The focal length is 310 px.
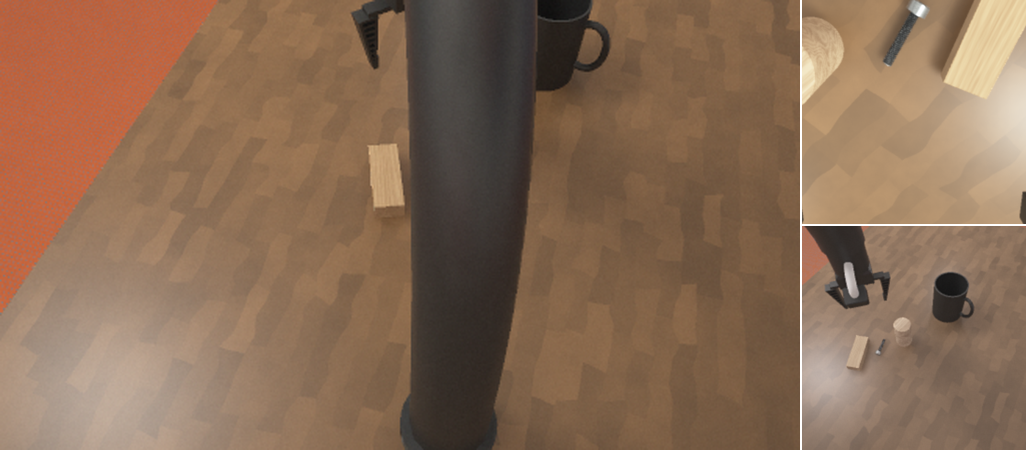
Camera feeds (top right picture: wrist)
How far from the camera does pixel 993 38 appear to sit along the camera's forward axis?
0.709 feet

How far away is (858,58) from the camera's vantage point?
24.1 cm

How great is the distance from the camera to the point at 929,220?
298 mm

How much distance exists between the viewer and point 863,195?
28.7 cm

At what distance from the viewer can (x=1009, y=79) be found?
0.815 feet

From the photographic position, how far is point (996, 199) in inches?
11.40

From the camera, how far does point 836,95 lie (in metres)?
0.252

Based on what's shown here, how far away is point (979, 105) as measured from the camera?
0.839ft

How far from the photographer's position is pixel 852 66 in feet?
0.799
